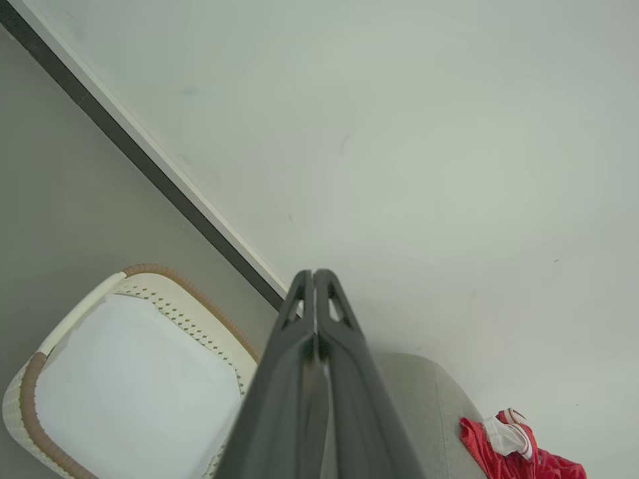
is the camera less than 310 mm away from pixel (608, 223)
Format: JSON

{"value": false}

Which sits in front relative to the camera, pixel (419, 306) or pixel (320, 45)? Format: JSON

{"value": "pixel (320, 45)"}

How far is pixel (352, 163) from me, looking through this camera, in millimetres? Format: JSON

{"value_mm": 578}

